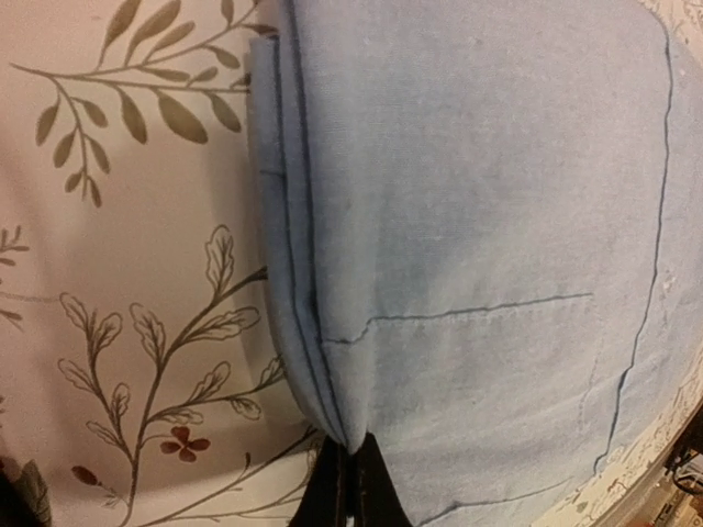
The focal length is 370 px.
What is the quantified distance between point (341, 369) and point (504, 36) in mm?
106

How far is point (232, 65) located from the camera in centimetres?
7.1

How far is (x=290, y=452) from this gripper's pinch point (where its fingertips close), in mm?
17

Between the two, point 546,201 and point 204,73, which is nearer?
point 204,73

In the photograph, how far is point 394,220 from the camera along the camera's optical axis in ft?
0.30

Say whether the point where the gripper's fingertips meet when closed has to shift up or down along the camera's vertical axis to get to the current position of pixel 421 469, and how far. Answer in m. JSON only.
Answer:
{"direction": "down", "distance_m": 0.025}

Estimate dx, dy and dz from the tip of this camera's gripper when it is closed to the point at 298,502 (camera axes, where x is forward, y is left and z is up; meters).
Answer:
(0.007, 0.016, -0.025)

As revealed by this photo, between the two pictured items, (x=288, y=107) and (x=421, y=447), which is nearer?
(x=288, y=107)

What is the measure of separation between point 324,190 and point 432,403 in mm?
75

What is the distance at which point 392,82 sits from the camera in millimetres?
83

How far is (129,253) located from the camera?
2.78 inches

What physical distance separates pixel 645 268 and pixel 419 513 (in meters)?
0.16

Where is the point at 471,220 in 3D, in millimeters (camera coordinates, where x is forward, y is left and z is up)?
(101, -35, 11)

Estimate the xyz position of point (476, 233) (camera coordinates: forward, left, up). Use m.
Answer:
(0.102, -0.036, 0.007)

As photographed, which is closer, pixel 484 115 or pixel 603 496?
pixel 484 115

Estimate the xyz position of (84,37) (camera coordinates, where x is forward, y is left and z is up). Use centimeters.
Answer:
(5.6, 5.6, 4.7)

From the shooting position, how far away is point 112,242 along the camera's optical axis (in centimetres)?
6.9

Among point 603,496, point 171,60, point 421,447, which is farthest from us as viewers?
point 603,496

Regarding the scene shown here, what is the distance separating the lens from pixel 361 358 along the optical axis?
0.10 m

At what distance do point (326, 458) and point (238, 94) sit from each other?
3.28 inches

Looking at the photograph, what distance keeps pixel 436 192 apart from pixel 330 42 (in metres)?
0.05

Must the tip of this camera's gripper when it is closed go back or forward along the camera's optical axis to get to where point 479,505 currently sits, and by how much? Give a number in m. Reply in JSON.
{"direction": "forward", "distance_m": 0.052}

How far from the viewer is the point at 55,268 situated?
64 millimetres

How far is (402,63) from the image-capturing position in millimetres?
83

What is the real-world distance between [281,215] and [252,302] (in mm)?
21

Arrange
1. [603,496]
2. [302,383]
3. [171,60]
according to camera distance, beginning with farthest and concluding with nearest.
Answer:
[603,496] > [302,383] > [171,60]

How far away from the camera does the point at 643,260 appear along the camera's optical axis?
0.15 metres
